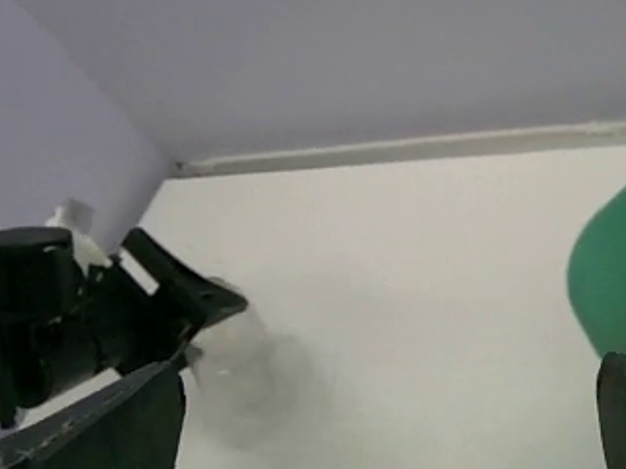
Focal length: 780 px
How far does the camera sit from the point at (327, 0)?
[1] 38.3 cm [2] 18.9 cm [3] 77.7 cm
[3] 77.7 cm
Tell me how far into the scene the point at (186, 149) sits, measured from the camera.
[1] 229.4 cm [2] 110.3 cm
[2] 110.3 cm
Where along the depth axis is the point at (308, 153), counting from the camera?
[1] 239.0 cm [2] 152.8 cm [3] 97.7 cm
[3] 97.7 cm
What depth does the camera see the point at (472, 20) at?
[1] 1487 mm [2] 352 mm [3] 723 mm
[3] 723 mm
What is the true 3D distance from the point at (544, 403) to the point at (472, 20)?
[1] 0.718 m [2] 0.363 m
[2] 0.363 m
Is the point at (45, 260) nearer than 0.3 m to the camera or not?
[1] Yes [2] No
[2] No
